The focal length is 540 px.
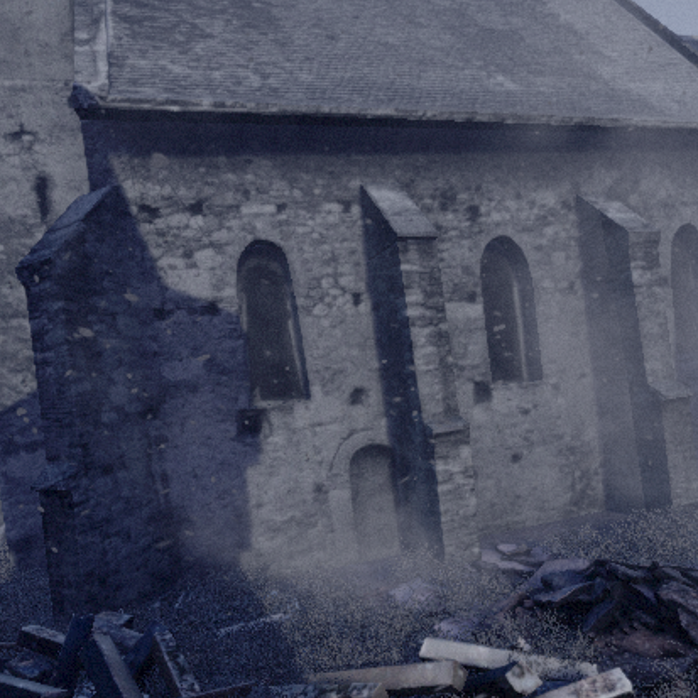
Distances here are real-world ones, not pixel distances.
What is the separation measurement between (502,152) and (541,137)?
2.95ft

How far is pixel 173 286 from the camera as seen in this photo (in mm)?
8280

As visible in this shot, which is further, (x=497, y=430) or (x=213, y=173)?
(x=497, y=430)

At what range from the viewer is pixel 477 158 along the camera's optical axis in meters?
10.2

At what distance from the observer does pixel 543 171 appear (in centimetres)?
1058

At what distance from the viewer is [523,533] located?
939 cm

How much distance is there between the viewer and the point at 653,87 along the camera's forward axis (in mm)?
12482

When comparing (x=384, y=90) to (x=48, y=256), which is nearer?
(x=48, y=256)

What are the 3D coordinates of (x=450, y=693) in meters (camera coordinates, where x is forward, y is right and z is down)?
(4.28, 0.86, 2.94)

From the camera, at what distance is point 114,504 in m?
6.98

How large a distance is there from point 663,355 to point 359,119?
647cm

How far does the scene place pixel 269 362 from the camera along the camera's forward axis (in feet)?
29.3

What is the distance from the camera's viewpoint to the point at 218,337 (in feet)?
27.6

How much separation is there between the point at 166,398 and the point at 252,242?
9.20 ft

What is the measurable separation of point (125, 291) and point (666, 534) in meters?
8.39

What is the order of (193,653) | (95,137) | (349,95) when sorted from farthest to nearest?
(349,95) > (95,137) > (193,653)

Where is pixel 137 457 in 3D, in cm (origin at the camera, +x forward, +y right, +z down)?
(755, -306, 159)

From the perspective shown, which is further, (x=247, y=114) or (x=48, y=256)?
(x=247, y=114)

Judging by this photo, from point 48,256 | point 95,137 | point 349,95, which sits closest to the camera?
point 48,256

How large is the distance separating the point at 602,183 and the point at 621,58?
4.18 m

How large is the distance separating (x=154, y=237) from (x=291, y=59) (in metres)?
4.33

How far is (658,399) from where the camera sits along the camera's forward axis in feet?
30.3

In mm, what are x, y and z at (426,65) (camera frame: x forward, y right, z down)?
(11142, 1442, -5277)
